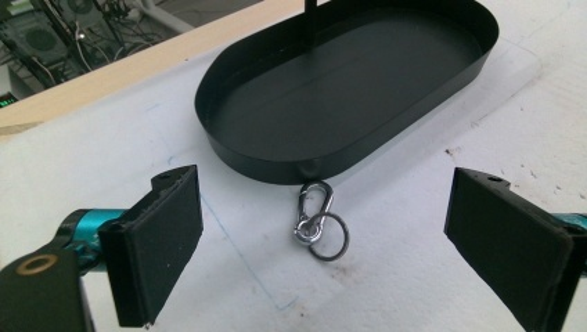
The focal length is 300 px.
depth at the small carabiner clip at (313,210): 8.2 inches
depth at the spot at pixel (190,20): 64.5 inches
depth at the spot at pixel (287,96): 10.7 inches
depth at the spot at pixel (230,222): 8.1 inches
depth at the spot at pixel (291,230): 7.9 inches
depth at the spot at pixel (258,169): 8.3 inches
